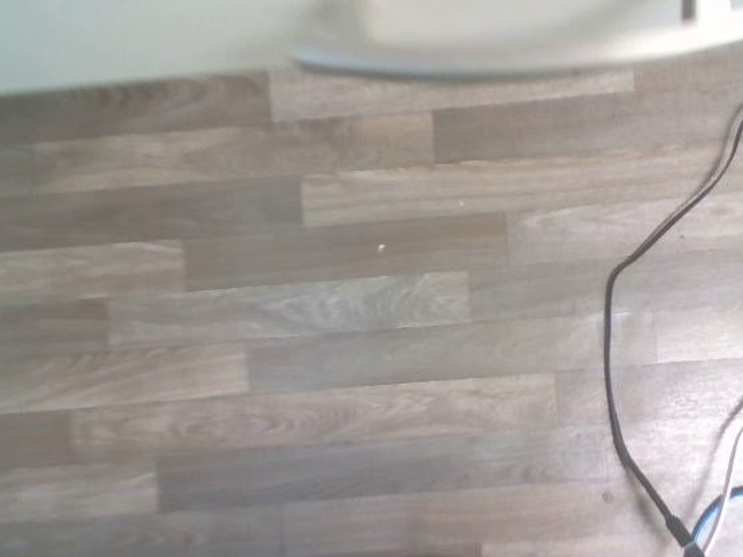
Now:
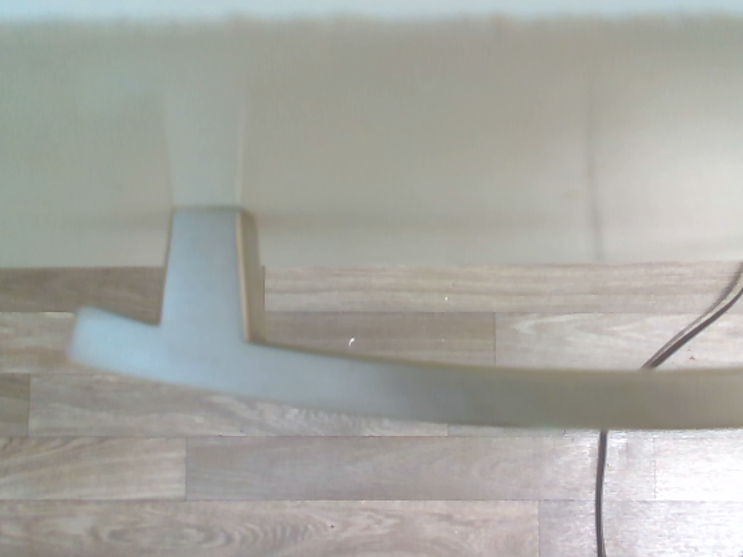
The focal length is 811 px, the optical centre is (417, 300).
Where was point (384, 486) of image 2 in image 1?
[420, 370]
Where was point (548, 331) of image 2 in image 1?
[553, 224]
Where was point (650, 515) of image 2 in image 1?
[654, 376]
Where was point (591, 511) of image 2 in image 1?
[602, 377]
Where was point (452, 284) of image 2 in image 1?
[465, 190]
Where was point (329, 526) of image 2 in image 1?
[375, 408]
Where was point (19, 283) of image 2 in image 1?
[88, 219]
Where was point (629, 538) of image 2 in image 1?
[636, 398]
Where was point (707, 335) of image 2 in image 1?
[694, 215]
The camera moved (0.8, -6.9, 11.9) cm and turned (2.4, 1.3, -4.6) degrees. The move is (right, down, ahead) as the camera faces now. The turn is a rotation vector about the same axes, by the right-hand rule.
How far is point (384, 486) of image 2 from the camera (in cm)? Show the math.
In image 1: (420, 370)
Lens distortion: small
With the camera's turn undone = (420, 370) rotated by (-2.4, -1.3, 4.6) degrees = (395, 404)
Parallax in y = 404 − 486 = -82 px
Pixels from centre = 404 − 300 = 104 px
Depth = (focal length × move down − pixels from centre × move ahead) / parallax = (811 × (-6.9) − 104 × 11.9) / (-82) = (-5595.9 − 1237.6) / (-82) = -6833.5 / (-82) = 83.3 cm
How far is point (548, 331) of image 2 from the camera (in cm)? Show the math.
In image 1: (553, 224)
Lens distortion: small
With the camera's turn undone = (553, 224) rotated by (-2.4, -1.3, 4.6) degrees = (538, 269)
Parallax in y = 269 − 331 = -62 px
Pixels from centre = 269 − 300 = -31 px
Depth = (focal length × move down − pixels from centre × move ahead) / parallax = (811 × (-6.9) − (-31) × 11.9) / (-62) = (-5595.9 − (-368.9)) / (-62) = -5227 / (-62) = 84.3 cm
